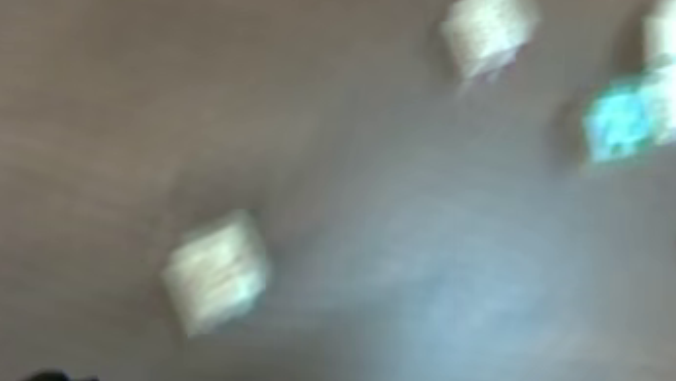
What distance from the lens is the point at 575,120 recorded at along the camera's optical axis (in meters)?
0.31

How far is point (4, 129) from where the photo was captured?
12.05 inches

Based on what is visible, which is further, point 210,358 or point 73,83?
point 73,83

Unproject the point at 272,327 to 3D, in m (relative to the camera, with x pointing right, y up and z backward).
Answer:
(-0.029, -0.062, -0.294)

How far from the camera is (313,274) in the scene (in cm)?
29.9

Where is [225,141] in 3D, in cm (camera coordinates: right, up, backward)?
(-5.3, 2.3, -31.0)

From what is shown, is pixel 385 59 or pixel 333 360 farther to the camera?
pixel 385 59

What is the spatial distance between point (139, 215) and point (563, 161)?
209 mm

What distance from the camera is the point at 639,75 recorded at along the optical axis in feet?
1.05

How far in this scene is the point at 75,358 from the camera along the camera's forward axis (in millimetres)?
287

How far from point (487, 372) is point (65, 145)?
224 mm

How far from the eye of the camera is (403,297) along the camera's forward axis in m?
0.30

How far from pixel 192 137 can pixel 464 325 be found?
0.16m

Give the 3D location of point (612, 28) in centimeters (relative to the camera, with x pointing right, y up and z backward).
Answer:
(15.0, 8.9, -33.4)

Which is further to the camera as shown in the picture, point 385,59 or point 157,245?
point 385,59

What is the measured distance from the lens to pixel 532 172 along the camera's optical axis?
315 millimetres

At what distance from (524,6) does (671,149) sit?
0.357 ft

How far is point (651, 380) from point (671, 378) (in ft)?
0.03

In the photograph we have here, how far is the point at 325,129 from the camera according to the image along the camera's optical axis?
0.31 m

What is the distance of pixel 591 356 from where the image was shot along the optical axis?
0.30 meters

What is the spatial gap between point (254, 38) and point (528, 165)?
152 mm
